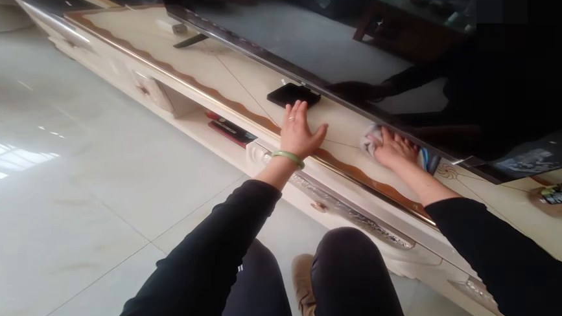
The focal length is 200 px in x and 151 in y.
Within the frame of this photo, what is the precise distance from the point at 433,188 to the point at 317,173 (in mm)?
223

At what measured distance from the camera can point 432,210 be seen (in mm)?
303

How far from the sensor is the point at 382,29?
5.541 ft

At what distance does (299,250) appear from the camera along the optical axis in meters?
0.723

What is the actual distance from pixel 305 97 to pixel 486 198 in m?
0.513

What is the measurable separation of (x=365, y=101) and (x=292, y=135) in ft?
0.959

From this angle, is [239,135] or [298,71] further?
[239,135]

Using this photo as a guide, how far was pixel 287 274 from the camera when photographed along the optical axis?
65.4 cm

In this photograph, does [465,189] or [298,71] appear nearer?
[465,189]

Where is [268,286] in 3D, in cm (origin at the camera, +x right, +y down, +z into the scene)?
(-2.4, 35.2, 44.5)

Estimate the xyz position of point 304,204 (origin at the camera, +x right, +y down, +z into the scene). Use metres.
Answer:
(0.077, 0.194, 0.641)

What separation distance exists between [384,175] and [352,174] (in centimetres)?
6.3

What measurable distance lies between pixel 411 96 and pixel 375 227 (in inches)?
21.64

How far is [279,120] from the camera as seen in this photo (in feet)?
1.469

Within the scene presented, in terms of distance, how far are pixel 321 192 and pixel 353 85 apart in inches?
15.11

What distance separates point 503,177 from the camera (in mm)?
459

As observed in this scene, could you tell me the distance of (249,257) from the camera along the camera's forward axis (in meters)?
0.475

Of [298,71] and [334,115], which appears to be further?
[298,71]

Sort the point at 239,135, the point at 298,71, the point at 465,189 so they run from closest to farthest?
the point at 465,189 < the point at 298,71 < the point at 239,135

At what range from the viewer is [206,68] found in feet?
1.703

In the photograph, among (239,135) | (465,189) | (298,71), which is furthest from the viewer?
(239,135)

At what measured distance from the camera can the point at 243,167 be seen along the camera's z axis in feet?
2.333

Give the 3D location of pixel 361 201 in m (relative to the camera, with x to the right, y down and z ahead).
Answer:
(0.185, 0.133, 0.453)
